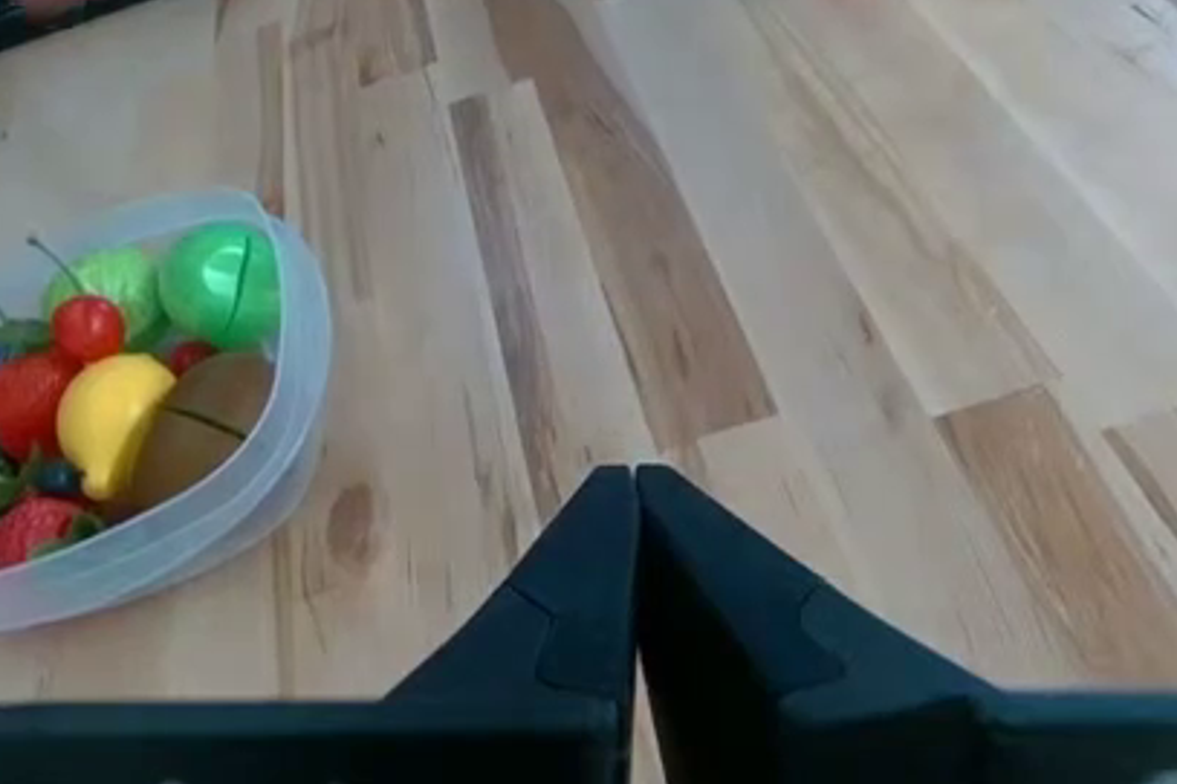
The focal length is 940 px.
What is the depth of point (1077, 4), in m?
0.418
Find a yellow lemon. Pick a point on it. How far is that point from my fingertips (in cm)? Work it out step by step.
Where the fingertips would meet: at (644, 508), depth ≈ 10.9 cm
Yellow lemon: at (120, 386), depth ≈ 32.8 cm
Ahead = object depth - fingertip depth = 32.8 - 10.9 = 21.9 cm
Right of the fingertips ≈ -16.2 cm
Down from the fingertips ≈ -0.5 cm
Straight-line distance = √(ahead² + right² + down²) = √(21.9² + (-16.2)² + (-0.5)²) = 27.2 cm
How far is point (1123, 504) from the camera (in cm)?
27.5
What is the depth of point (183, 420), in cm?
30.9
